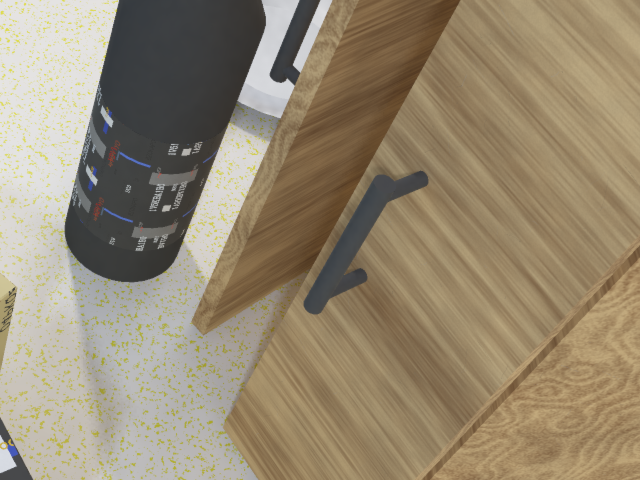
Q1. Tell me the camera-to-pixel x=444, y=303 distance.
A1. 51.7 cm, roughly.

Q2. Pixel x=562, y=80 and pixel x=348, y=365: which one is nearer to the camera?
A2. It looks like pixel x=562, y=80 is nearer.

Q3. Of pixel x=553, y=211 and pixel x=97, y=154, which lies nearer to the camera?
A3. Pixel x=553, y=211 is nearer.

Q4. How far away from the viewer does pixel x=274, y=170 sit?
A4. Somewhere near 64.0 cm.

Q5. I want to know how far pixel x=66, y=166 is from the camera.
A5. Somewhere near 83.2 cm.

